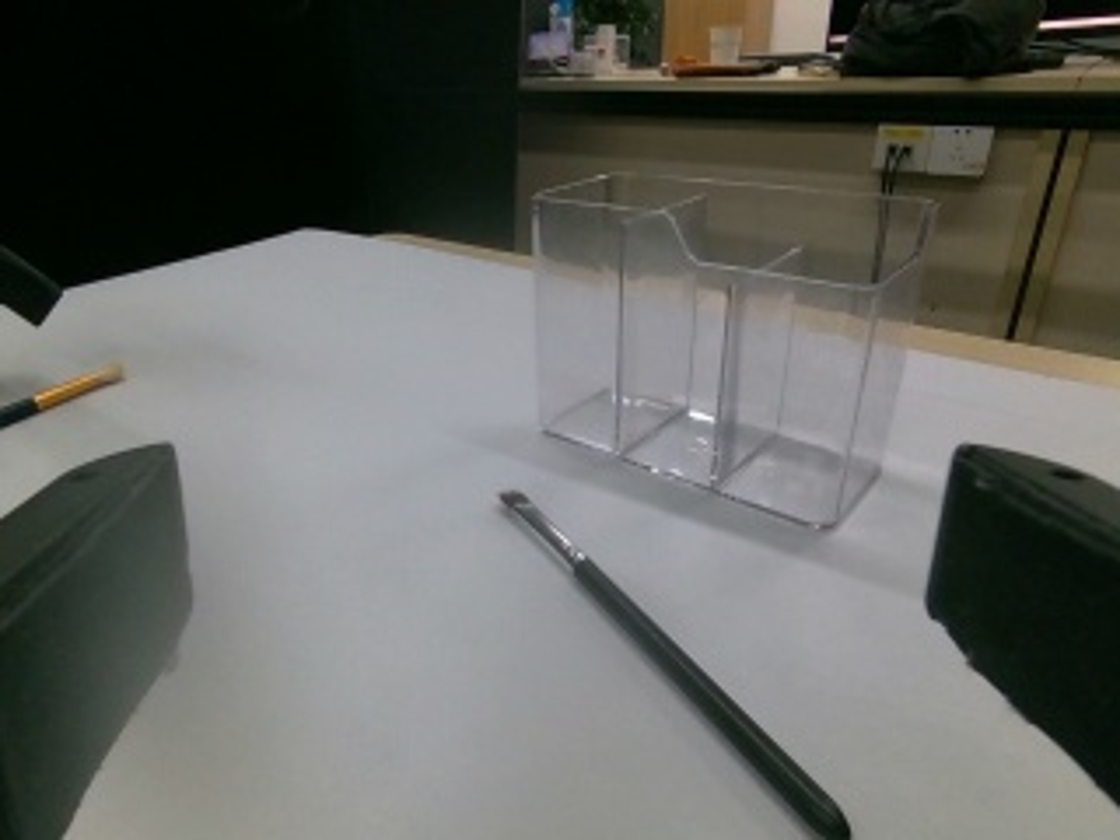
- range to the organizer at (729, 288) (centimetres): 24.3
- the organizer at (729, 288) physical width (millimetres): 132
